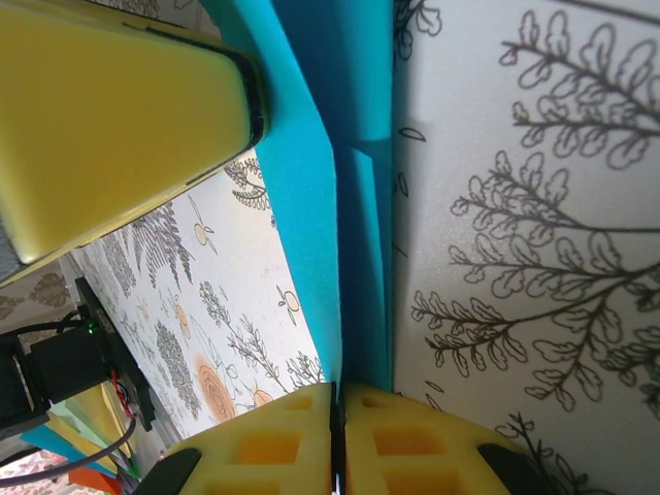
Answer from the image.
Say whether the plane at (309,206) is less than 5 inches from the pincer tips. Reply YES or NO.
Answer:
YES
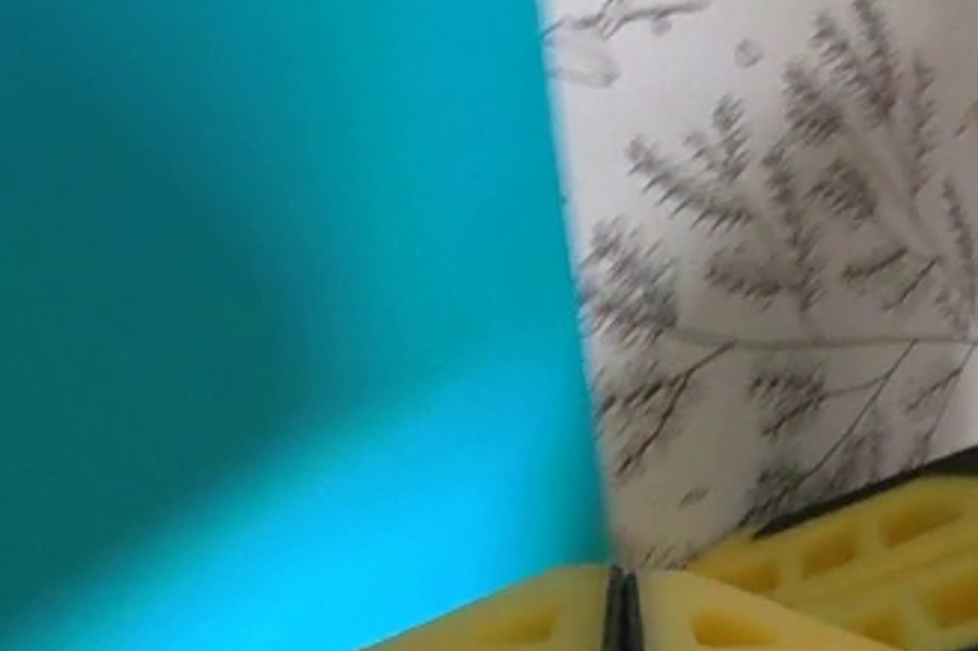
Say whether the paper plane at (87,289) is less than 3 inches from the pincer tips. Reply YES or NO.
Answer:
YES
